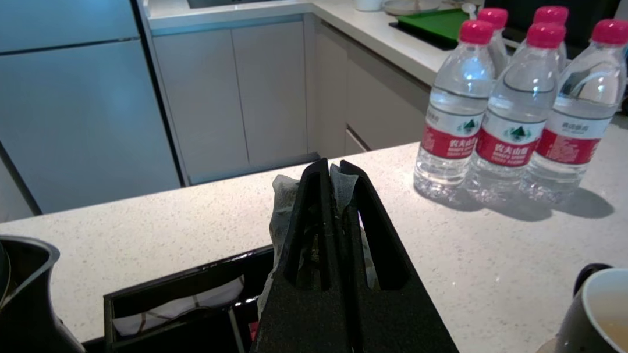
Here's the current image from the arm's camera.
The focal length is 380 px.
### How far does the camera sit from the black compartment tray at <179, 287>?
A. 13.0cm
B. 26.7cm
B

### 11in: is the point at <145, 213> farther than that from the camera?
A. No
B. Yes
B

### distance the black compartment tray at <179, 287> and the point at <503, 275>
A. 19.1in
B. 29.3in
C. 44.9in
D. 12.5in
D

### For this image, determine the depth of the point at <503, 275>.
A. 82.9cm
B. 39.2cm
B

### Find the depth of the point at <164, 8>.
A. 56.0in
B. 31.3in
A

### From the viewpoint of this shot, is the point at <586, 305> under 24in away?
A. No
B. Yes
B

